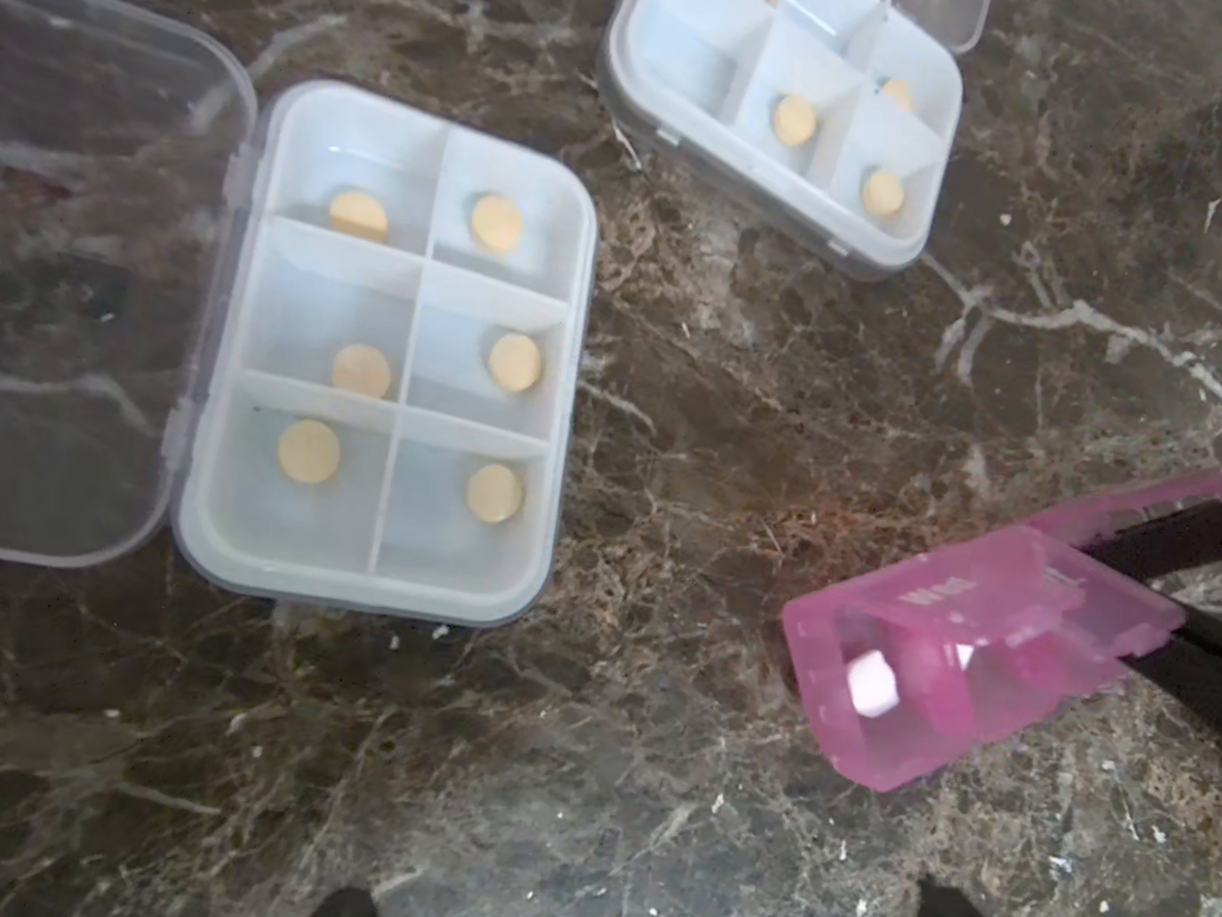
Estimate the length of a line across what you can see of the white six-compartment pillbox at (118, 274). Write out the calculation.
Actual size ≈ 10.4 cm
Endpoints: (76, 564), (156, 16)
Size in pixels = √((156 − 76)² + (564 − 16)²) = 554 px
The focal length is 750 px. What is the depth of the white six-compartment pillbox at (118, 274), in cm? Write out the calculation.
Distance = focal length × actual size ÷ size in pixels = 750 × 10.4 ÷ 554 = 14.1 cm
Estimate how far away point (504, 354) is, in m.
0.161
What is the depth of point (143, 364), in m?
0.143
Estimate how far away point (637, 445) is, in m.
0.178
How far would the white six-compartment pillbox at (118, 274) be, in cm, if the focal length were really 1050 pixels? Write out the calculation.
Distance = focal length × actual size ÷ size in pixels = 1050 × 10.4 ÷ 554 = 19.7 cm
